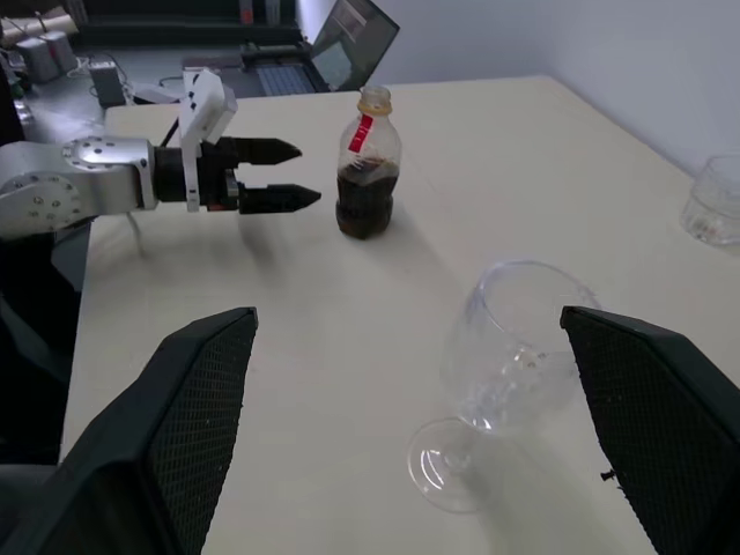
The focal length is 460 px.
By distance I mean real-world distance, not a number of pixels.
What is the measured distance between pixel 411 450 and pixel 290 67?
3.547ft

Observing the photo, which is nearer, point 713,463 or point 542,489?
point 713,463

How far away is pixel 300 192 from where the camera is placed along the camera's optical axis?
423 mm

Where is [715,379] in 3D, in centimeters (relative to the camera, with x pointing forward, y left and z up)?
(6.8, -5.3, -1.6)

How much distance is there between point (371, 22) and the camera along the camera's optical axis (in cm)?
96.1

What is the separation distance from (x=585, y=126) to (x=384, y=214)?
0.46 meters

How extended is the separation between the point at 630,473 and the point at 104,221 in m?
0.53

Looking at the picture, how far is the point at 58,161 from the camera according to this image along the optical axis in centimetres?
35.5

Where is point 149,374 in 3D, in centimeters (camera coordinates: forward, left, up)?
(6.9, 3.3, -1.5)

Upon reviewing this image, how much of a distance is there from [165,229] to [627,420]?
47.9cm

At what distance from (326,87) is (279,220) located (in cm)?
67.9

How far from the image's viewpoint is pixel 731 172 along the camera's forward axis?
52.6cm

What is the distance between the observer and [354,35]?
1007mm

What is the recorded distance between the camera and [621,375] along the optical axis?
0.08 metres

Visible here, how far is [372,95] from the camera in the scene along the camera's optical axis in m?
0.40

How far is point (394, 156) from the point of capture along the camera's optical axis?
43.6 cm

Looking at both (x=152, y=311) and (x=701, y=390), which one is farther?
(x=152, y=311)

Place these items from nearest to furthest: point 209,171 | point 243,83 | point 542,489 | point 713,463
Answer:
point 713,463 → point 542,489 → point 209,171 → point 243,83

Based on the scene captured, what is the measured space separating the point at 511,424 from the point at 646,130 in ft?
2.18

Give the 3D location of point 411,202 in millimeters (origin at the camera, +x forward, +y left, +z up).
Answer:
(541, -56, 88)

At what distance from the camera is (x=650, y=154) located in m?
0.67

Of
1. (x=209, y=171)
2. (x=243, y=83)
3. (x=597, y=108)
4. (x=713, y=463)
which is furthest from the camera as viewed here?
(x=243, y=83)

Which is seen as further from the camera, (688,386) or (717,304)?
(717,304)
